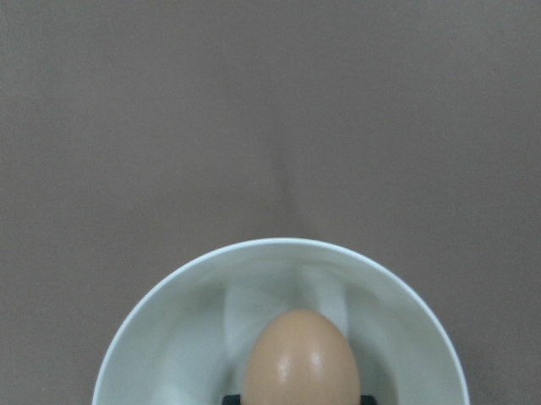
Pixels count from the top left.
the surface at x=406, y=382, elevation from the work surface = 0.019 m
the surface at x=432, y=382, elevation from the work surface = 0.035 m
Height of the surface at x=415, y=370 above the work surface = 0.026 m
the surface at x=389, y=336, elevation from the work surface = 0.016 m
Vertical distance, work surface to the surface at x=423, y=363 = 0.032 m
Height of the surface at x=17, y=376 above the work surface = 0.000 m
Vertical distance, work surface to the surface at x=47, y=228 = 0.000 m
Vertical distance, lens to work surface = 0.174 m
